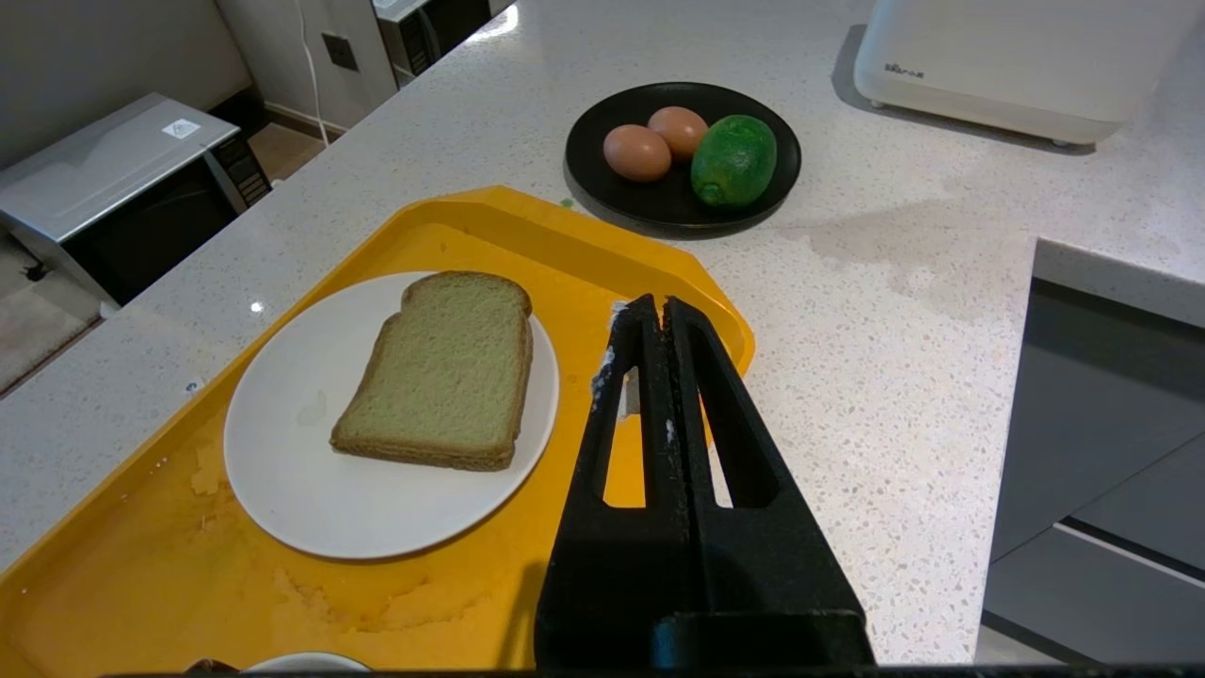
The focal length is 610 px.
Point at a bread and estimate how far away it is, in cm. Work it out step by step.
Location: (442, 367)
Edges: (370, 355), (527, 383)
Apparent size = sqrt((527 - 370)^2 + (383 - 355)^2) = 159 px
True size: about 10.5 cm
Distance = focal length * true size / apparent size = 610 * 10.5 / 159 = 40.3 cm
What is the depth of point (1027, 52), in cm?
49.7
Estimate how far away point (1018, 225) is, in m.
0.496
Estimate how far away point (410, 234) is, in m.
0.493
